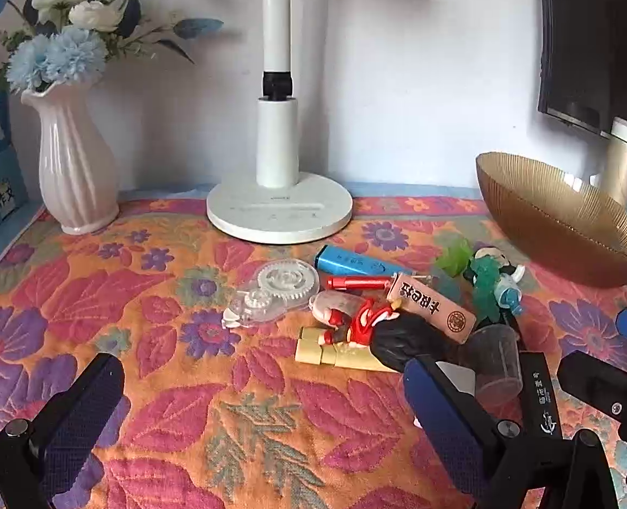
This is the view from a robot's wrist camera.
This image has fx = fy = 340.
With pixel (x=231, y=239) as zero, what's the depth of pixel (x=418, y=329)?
-5.0 in

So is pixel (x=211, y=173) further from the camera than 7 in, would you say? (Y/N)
Y

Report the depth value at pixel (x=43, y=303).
7.4 in

